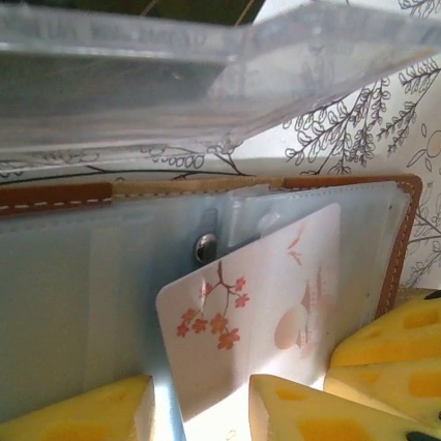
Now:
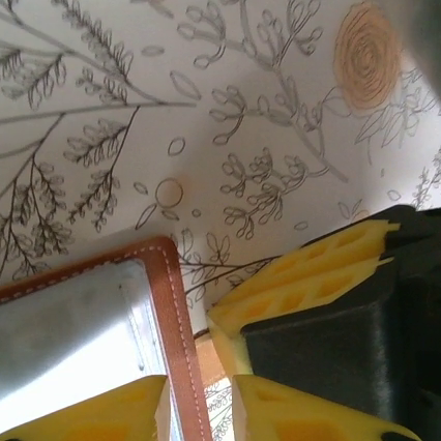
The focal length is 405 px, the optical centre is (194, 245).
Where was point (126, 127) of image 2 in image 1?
[438, 70]
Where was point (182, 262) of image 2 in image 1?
[417, 213]
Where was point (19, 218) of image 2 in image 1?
[354, 118]
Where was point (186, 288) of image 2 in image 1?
[411, 237]
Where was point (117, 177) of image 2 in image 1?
[416, 112]
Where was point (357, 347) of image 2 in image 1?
moved
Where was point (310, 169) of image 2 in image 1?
out of view
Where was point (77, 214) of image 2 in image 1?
[384, 133]
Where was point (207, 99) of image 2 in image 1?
out of view
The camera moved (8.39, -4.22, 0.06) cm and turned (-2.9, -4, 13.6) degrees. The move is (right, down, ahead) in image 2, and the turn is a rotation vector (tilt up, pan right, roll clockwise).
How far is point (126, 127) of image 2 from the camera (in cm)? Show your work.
In image 1: (438, 70)
Lens distortion: small
With the camera's turn undone = (438, 70) rotated by (2.9, 4, -13.6) degrees = (431, -23)
Disparity in x = 431 - 126 = 305 px
Pixels from centre = 431 - 194 = 237 px
Depth = (focal length * move right - pixels from centre * move ahead) / disparity = (405 * 8.39 - 237 * 0.06) / 305 = (3397.95 - 14.22) / 305 = 3383.73 / 305 = 11.1 cm
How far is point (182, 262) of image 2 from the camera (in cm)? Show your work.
In image 1: (417, 213)
Lens distortion: small
With the camera's turn undone = (417, 213) rotated by (2.9, 4, -13.6) degrees = (440, 133)
Disparity in x = 440 - 182 = 258 px
Pixels from centre = 440 - 194 = 246 px
Depth = (focal length * move right - pixels from centre * move ahead) / disparity = (405 * 8.39 - 246 * 0.06) / 258 = (3397.95 - 14.76) / 258 = 3383.19 / 258 = 13.1 cm
